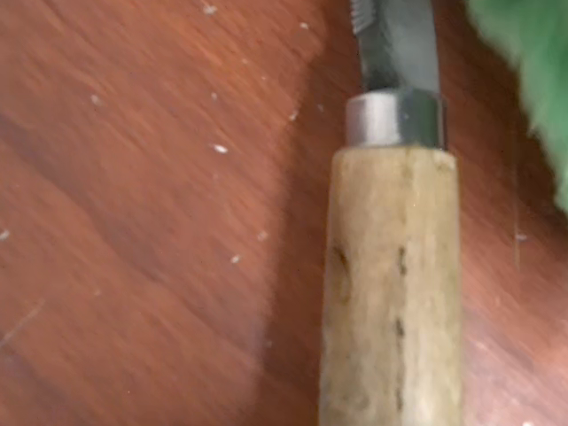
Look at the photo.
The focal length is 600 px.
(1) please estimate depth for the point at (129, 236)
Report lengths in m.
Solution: 0.104 m
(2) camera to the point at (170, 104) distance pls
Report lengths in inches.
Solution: 4.2 in
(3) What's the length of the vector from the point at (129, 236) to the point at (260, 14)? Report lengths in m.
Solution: 0.042 m
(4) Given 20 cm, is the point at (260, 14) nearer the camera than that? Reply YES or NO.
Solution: YES
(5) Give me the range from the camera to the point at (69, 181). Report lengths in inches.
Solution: 4.1 in
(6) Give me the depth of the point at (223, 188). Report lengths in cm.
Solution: 10.6 cm
